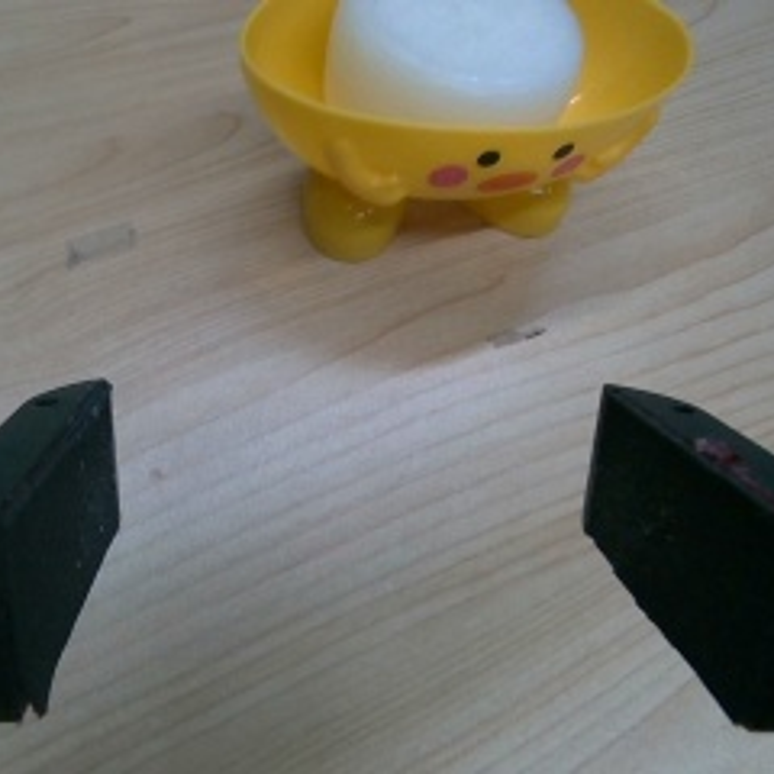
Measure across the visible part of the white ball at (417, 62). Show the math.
True span ≈ 6.4 cm
Endpoints: (327, 62), (582, 62)
Span in pixels = 582 − 327 = 255 px
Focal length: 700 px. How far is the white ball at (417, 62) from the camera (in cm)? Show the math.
Distance = focal length × true span / span in pixels = 700 × 6.4 / 255 = 17.6 cm
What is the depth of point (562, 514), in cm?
18.1
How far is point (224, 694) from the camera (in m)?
0.152
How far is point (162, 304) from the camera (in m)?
0.199
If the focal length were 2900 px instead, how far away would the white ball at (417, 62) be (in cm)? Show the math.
Distance = focal length × true span / span in pixels = 2900 × 6.4 / 255 = 72.8 cm
